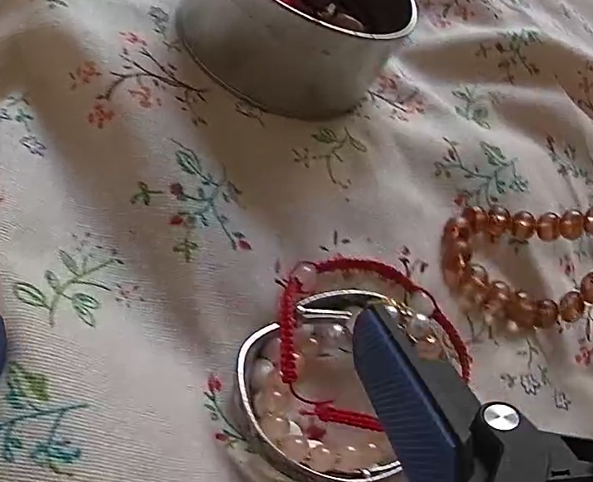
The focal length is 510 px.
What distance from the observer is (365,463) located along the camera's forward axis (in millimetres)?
137

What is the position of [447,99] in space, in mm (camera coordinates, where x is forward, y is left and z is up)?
(250, -81, 69)

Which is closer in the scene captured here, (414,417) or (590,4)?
(414,417)

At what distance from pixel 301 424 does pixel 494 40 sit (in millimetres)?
226

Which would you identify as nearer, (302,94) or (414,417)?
(414,417)

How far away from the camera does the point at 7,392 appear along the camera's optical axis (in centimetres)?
10.3

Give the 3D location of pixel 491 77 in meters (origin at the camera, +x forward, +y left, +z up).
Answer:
(0.262, -0.113, 0.086)

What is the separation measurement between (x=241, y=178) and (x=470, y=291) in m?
0.097

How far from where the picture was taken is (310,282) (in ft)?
0.552

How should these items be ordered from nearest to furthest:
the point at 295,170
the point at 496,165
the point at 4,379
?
the point at 4,379 → the point at 295,170 → the point at 496,165

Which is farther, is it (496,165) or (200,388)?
(496,165)

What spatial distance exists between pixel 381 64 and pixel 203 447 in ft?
0.526

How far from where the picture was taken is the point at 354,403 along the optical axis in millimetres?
153

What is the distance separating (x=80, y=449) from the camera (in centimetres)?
10.2

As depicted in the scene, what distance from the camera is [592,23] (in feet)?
1.060

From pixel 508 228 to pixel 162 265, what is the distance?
14.3 cm

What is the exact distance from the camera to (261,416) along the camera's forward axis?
13.7 cm

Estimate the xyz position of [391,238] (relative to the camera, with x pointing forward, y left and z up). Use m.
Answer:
(0.190, -0.036, 0.000)

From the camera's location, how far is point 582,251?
0.733 ft

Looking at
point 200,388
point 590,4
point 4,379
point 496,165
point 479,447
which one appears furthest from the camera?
point 590,4

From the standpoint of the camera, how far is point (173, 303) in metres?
0.150

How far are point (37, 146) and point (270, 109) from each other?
0.096m

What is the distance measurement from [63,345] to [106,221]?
52 millimetres
